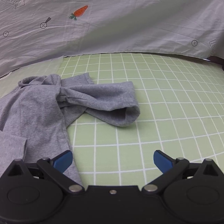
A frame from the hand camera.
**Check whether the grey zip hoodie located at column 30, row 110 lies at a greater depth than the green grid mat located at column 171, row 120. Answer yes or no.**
No.

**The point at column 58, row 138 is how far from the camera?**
Roughly 7.7 in.

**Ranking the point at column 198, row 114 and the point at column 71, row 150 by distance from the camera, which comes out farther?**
Farther: the point at column 198, row 114

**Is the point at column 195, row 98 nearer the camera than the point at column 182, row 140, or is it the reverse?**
Closer: the point at column 182, row 140

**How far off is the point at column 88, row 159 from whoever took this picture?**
Its depth is about 7.6 in.

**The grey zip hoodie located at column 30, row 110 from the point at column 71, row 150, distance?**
roughly 3.9 in

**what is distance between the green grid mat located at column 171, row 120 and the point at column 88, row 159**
Close to 6.8 in.

